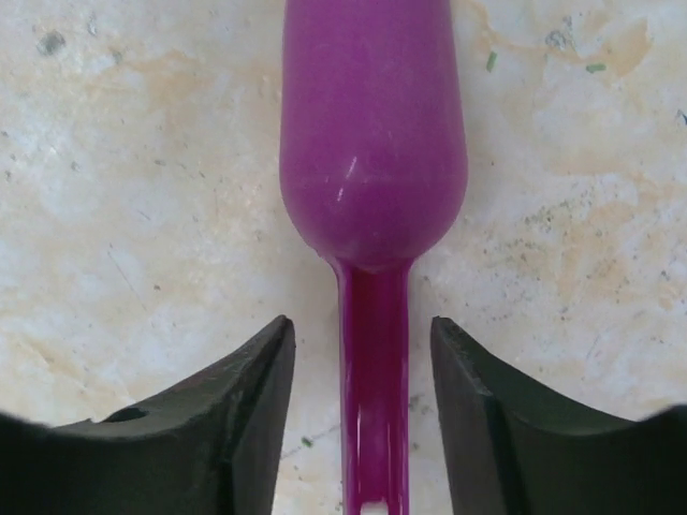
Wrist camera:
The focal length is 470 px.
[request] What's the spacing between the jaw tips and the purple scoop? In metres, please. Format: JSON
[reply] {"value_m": 0.06}
